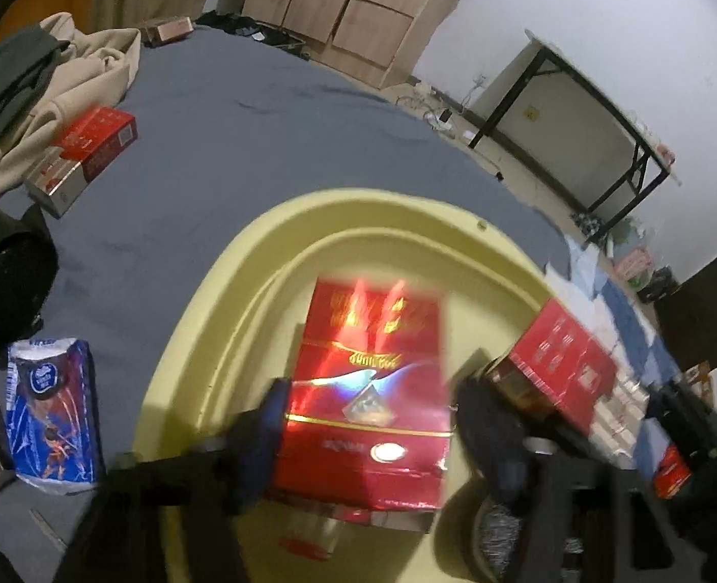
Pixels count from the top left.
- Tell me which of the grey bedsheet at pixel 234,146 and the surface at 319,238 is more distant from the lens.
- the grey bedsheet at pixel 234,146
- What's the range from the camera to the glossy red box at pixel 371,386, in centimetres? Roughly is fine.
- 10 cm
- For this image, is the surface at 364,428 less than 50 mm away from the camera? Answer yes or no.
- no
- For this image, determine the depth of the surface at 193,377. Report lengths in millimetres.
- 103 mm
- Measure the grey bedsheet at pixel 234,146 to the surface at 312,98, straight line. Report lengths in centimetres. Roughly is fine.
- 11 cm
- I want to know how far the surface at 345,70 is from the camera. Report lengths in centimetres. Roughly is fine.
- 141 cm
